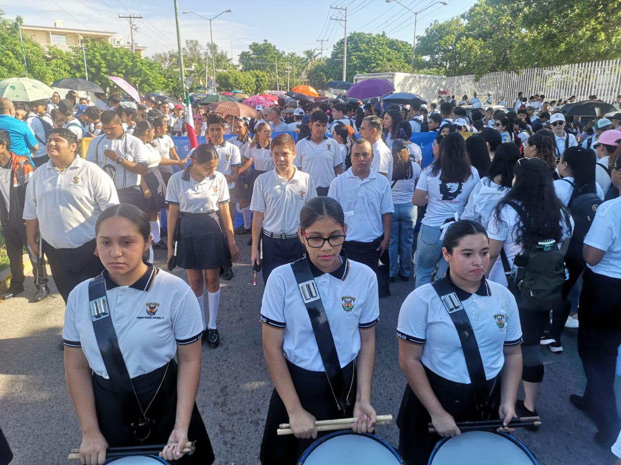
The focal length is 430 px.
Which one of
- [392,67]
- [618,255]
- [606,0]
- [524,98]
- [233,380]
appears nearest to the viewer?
[618,255]

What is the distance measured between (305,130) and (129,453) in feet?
26.1

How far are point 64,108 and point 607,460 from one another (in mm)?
9672

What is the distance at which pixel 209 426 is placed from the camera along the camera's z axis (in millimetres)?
3215

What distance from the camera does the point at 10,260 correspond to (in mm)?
5445

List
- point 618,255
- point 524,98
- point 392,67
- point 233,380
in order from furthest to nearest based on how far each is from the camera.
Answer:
point 392,67
point 524,98
point 233,380
point 618,255

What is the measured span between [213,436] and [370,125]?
4.08 metres

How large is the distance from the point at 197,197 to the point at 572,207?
3.44 meters

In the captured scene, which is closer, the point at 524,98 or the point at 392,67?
the point at 524,98

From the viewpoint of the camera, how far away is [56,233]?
374 centimetres

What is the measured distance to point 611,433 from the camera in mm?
2994

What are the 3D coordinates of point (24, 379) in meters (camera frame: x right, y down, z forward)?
(-2.54, 1.30, 3.79)

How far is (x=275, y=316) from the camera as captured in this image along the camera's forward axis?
2027mm

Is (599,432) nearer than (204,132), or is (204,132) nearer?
(599,432)

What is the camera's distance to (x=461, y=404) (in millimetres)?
2098

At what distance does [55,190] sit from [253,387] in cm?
242

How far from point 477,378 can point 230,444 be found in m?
1.87

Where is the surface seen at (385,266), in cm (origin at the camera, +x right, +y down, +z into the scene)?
(81, 36, 459)

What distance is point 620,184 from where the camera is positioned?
3.59m

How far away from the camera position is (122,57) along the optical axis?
43.8 metres

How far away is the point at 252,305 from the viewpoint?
521cm

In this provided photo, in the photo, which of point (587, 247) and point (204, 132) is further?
point (204, 132)

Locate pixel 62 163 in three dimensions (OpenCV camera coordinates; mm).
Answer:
(-2153, -597, 3715)
